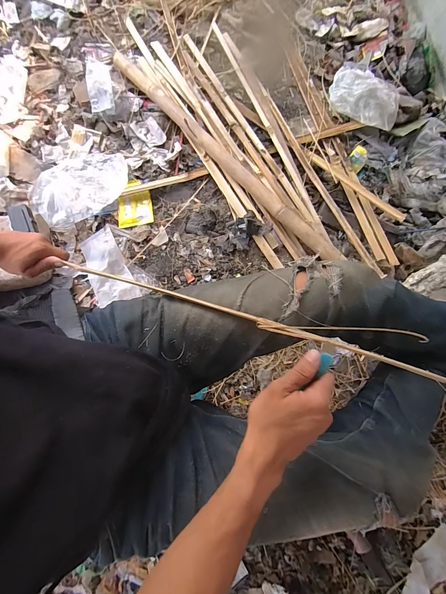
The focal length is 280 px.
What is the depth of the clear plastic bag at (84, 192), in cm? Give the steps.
Edge pixels: (33, 212), (126, 163)
True size ≈ 30.7 cm
Apparent size = √((126 − 33)² + (212 − 163)²) = 105 px
Depth = focal length × true size / apparent size = 280 × 30.7 / 105 = 81.9 cm
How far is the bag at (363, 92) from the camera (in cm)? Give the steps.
Edge pixels: (330, 86), (397, 116)
True size ≈ 23.7 cm
Apparent size = √((397 − 330)² + (116 − 86)²) = 73 px
Depth = focal length × true size / apparent size = 280 × 23.7 / 73 = 90.9 cm
